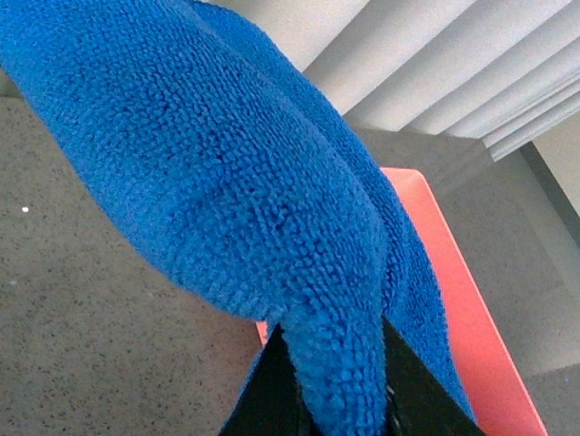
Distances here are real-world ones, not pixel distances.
Pixel (49, 199) and pixel (467, 149) sit about 88.2 centimetres from each other.
Measured from the camera, pixel (314, 340) is 7.0 centimetres away.
In the real scene, pixel (320, 347) and pixel (165, 311) are separated by 38.2 centimetres, point to point.
In this image, pixel (384, 28) is behind pixel (49, 199) by roughly 18.4 centimetres.
The photo places pixel (320, 347) at a depth of 6.9 centimetres.
